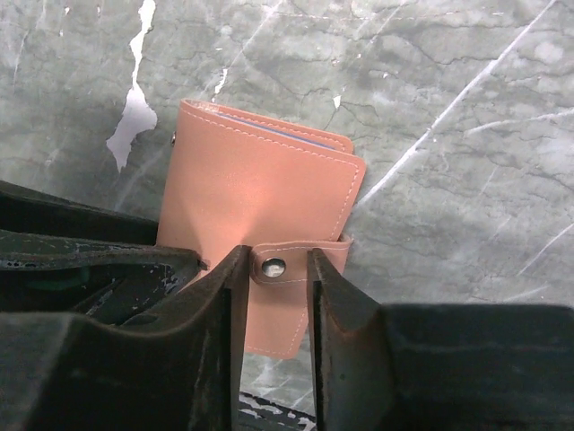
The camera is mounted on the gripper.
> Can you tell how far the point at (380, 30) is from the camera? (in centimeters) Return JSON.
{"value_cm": 13.4}
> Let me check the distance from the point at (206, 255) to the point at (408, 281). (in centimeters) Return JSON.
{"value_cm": 9.4}
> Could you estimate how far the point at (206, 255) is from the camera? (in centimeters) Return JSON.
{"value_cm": 15.1}
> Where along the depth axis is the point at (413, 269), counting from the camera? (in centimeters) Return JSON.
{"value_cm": 16.5}
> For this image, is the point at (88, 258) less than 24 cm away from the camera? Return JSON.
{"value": true}
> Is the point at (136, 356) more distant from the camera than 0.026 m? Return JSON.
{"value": true}
